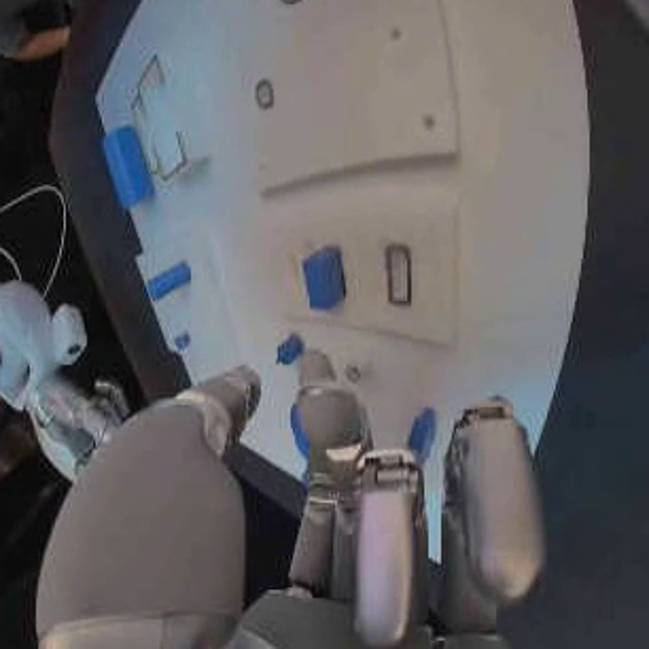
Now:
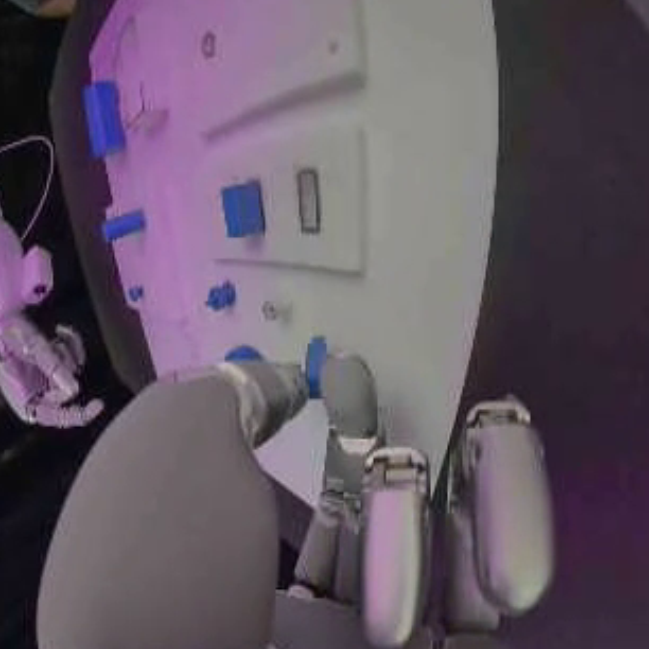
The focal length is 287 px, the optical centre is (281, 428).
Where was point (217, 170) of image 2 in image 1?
[283, 231]
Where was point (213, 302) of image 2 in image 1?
[282, 359]
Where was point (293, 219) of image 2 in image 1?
[380, 290]
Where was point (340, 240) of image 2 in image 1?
[433, 314]
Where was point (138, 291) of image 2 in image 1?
[185, 340]
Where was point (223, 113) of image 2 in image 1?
[289, 172]
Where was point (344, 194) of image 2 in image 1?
[438, 272]
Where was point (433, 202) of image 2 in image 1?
[523, 284]
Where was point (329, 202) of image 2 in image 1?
[422, 278]
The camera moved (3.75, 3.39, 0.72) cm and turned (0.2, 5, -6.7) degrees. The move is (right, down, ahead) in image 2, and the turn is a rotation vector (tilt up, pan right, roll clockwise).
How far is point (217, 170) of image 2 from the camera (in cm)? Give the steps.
Match in image 1: (283, 231)
Lens distortion: too large to triangulate
Depth by eye ≈ 14.6 cm
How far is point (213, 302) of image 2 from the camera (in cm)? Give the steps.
Match in image 1: (282, 359)
Lens distortion: too large to triangulate
Depth by eye ≈ 19.0 cm
